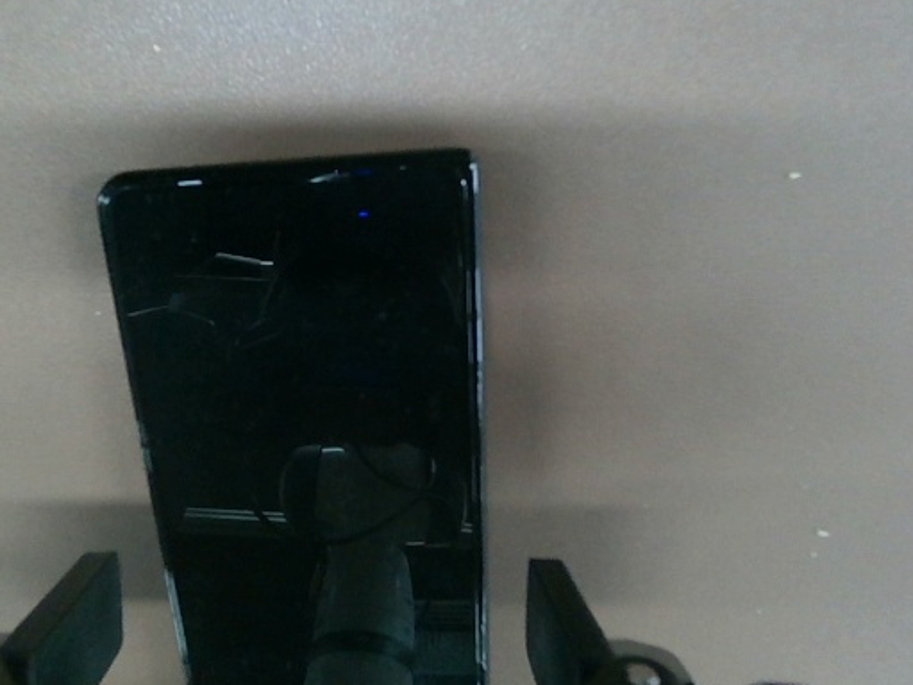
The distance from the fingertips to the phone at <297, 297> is 7.6 cm.
